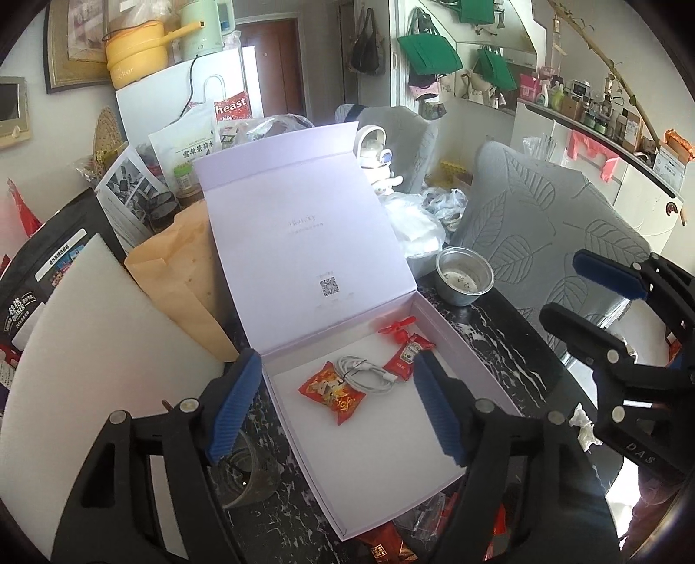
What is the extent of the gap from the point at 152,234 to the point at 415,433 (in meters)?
0.593

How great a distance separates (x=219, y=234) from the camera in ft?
0.993

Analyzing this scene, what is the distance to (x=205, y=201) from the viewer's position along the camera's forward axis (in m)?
0.288

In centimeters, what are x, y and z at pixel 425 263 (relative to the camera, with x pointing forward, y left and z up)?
(38.1, -12.9, 2.3)

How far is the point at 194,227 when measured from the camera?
28.0 centimetres

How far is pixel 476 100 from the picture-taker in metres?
1.762

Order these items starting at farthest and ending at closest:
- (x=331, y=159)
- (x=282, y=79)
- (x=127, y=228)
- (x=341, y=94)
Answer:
(x=282, y=79) > (x=341, y=94) > (x=127, y=228) > (x=331, y=159)

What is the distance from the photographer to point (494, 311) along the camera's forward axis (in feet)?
1.252

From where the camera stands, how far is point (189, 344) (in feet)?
0.935

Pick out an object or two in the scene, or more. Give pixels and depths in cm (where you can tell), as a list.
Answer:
- ketchup sachet (404,356): 33.1 cm
- dark marbled table (513,347): 32.9 cm
- small red clip (393,328): 35.0 cm
- red snack packet (332,391): 27.6 cm
- coiled white cable (365,373)
- lavender box (439,330): 32.3 cm

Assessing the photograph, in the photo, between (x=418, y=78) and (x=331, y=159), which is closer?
(x=331, y=159)

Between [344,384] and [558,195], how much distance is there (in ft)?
1.724

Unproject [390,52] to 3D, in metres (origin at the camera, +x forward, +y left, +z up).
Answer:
(1.339, -0.365, 1.592)

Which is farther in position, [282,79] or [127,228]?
[282,79]

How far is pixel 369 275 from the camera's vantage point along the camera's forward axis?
0.333 metres

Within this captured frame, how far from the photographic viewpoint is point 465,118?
181.7cm

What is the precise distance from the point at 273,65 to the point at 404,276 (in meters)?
3.945

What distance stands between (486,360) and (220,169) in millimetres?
439
